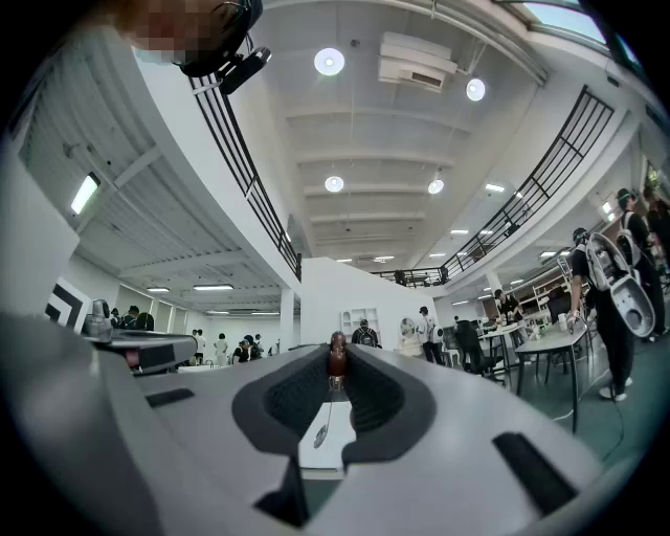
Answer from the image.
The distance from the camera to pixel (307, 186) exceeds that to pixel (222, 157) by 4.7 m.
The distance between the lens and pixel (440, 168) is 5.2 m.
The Euclidean distance from pixel (277, 247) to pixel (209, 168) measures 2.6 m.
The camera depth at pixel (277, 247) is 3.7 m.
